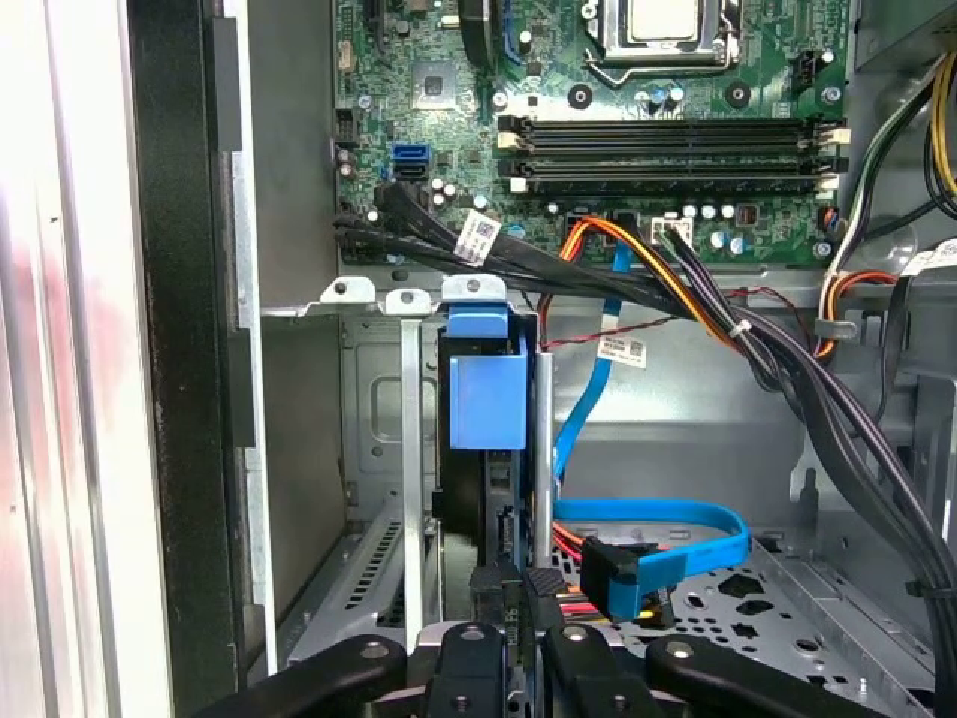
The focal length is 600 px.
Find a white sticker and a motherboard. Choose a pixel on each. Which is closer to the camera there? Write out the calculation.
White sticker: pixel (480, 231), depth ≈ 22.6 cm
Motherboard: pixel (649, 115), depth ≈ 28.6 cm
Compare the depths: 22.6 < 28.6
Answer: white sticker
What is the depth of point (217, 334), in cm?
14.9
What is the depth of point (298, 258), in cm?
24.4
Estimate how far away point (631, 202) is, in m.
0.29
